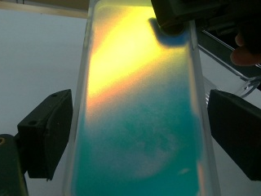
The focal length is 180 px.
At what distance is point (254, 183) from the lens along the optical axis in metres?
0.201

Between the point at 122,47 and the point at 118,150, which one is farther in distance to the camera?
the point at 122,47

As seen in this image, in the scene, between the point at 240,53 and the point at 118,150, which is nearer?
the point at 118,150

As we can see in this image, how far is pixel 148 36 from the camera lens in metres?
0.109

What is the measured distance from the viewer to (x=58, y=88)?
0.205 m

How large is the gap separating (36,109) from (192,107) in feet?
0.242

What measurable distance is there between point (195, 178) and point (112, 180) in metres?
0.035

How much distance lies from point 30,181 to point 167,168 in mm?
107

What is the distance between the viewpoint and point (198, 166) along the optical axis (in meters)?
0.079

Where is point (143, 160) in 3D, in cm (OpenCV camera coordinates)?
(0.6, 2.7, 7.8)

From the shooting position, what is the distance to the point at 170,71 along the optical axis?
0.097 metres

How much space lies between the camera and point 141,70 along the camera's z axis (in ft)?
0.316

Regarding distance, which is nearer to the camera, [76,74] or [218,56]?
[76,74]

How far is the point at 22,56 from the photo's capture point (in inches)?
8.91

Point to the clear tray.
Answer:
[245,75]

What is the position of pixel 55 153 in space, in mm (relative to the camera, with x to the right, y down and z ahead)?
(-33, 24, 76)

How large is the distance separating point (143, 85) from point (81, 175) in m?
0.052

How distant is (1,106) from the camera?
161mm
